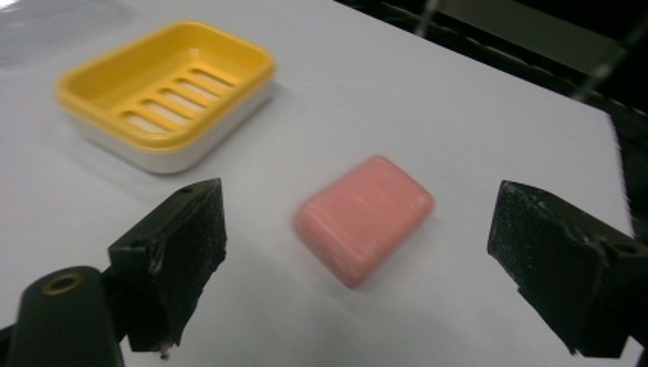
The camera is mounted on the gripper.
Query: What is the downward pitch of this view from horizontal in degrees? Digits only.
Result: 49
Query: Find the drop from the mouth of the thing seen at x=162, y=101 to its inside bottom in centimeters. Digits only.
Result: 2.6
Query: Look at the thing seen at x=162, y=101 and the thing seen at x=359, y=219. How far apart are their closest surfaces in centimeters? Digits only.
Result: 7.4
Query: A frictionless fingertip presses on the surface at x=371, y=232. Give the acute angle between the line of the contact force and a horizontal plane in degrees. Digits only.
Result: 88
